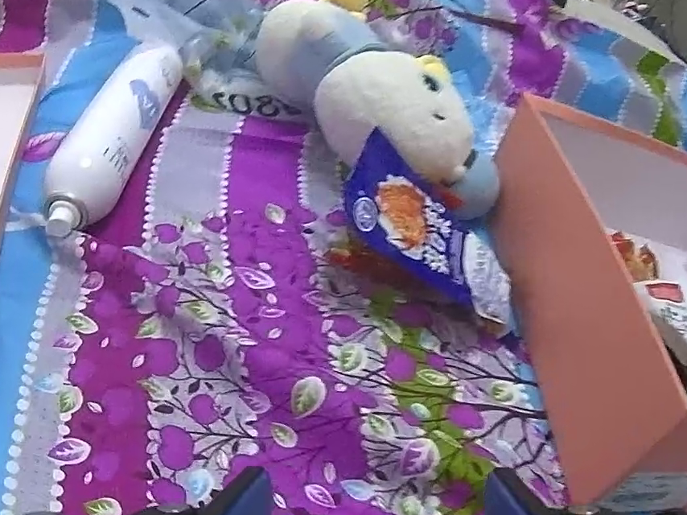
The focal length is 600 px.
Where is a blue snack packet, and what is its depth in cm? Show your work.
Pixel: (401, 218)
Edge pixels: (354, 169), (506, 328)
Size in the image = √((506 − 354)² + (328 − 169)²) = 220 px
Actual size ≈ 15.5 cm
Distance from the camera = focal length × actual size ÷ size in the image = 600 × 15.5 ÷ 220 = 42.3 cm
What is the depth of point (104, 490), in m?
0.27
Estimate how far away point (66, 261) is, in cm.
35.8
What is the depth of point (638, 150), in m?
0.54
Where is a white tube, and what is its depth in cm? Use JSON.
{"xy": [88, 175], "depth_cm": 35.8}
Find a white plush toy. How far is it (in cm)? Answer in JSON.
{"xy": [320, 55], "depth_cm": 46.3}
